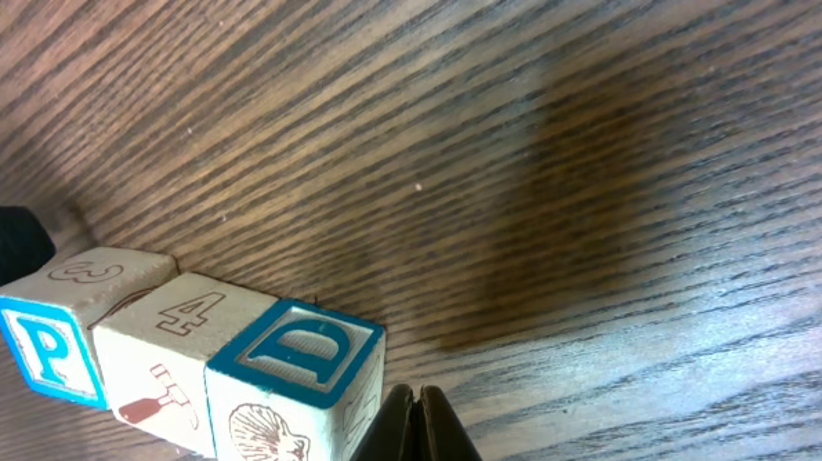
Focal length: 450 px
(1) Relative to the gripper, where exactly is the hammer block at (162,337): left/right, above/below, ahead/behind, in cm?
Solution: left: 5.6; up: 1.2; forward: 0.9
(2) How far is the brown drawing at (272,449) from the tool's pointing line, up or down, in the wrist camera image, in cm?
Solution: down: 0.8
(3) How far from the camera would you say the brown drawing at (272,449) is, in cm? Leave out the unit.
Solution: 9.5
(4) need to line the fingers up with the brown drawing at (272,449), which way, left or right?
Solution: left
